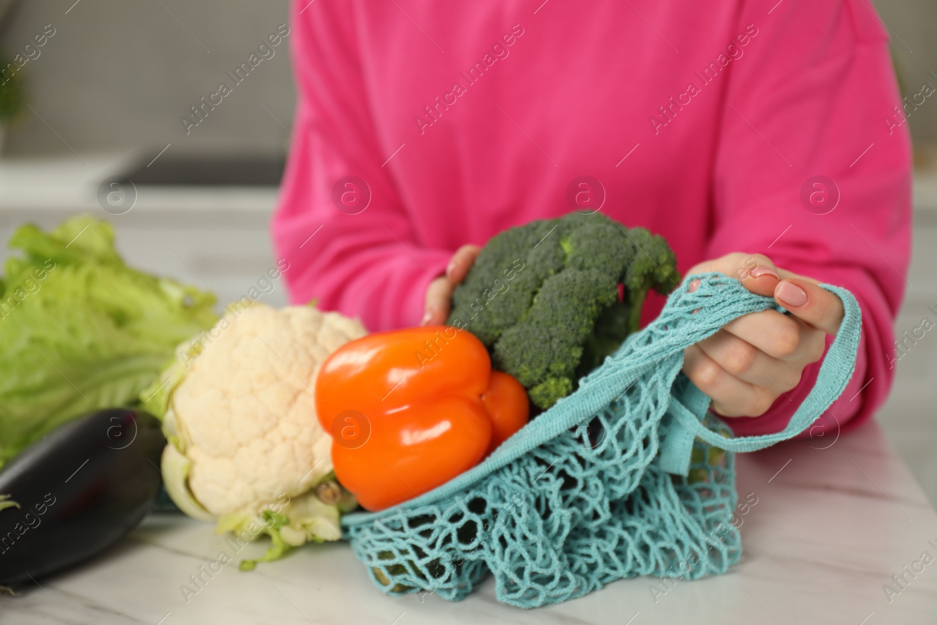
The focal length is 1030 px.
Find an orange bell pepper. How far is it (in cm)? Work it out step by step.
Position in the image: (413, 410)
Endpoints: (327, 431), (516, 381)
Size in pixels = sqrt((516 - 327)**2 + (431 - 381)**2) = 196 px
Real size ~ 12.9 cm
Depth = focal length * real size / size in pixels = 1030 * 12.9 / 196 = 67.8 cm
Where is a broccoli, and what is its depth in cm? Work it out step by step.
Position in the image: (560, 297)
Endpoints: (479, 338), (666, 243)
Size in pixels = sqrt((666 - 479)**2 + (338 - 243)**2) = 210 px
Real size ~ 14.4 cm
Depth = focal length * real size / size in pixels = 1030 * 14.4 / 210 = 70.6 cm
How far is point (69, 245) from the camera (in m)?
0.857
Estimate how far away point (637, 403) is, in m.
0.656
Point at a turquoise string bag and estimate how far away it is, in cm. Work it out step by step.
Position in the image: (598, 475)
Endpoints: (384, 591), (860, 321)
Size in pixels = sqrt((860 - 384)**2 + (591 - 321)**2) = 547 px
Real size ~ 35.0 cm
Depth = focal length * real size / size in pixels = 1030 * 35.0 / 547 = 65.9 cm
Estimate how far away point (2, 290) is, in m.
0.824
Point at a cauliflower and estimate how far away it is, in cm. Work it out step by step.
Position in the image: (253, 424)
Endpoints: (251, 306), (251, 567)
Size in pixels = 567 - 306 = 261 px
Real size ~ 18.3 cm
Depth = focal length * real size / size in pixels = 1030 * 18.3 / 261 = 72.2 cm
